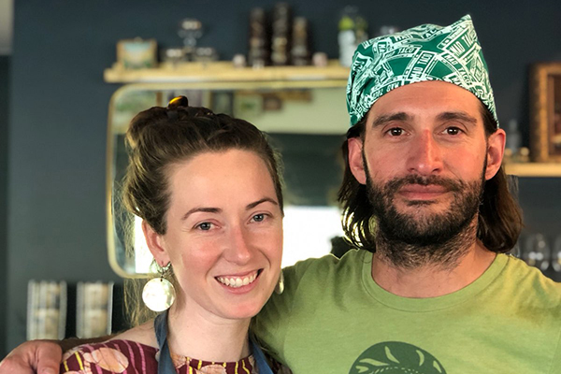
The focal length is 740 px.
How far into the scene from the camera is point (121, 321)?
2.22m

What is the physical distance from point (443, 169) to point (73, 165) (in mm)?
3567

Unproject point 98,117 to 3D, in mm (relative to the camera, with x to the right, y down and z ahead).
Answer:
(-1169, -448, 4742)

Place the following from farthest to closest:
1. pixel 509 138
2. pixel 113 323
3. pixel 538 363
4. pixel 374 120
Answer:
1. pixel 509 138
2. pixel 113 323
3. pixel 374 120
4. pixel 538 363

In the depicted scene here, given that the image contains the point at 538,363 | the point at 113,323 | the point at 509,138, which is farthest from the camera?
the point at 509,138

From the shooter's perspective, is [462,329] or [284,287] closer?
[462,329]

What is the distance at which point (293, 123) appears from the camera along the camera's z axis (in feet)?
15.0

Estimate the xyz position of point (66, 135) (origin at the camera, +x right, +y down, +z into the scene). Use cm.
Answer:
(-138, -33, 476)

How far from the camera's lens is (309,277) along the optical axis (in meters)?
1.86

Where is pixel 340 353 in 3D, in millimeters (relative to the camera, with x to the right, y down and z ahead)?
(133, 367, 1623)

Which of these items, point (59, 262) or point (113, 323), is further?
point (59, 262)

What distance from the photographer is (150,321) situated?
183 cm

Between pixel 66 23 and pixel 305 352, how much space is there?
12.1ft

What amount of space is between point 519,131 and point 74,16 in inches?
114

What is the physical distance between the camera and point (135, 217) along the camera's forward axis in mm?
1840

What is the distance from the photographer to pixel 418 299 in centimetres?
166

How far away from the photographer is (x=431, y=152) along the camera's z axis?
5.32 feet

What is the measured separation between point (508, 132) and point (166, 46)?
218 cm

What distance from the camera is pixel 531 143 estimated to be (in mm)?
4430

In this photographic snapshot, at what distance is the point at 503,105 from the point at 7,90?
485 centimetres

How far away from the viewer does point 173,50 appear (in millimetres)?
4570

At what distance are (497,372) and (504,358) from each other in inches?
1.3

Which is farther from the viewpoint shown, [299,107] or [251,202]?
[299,107]
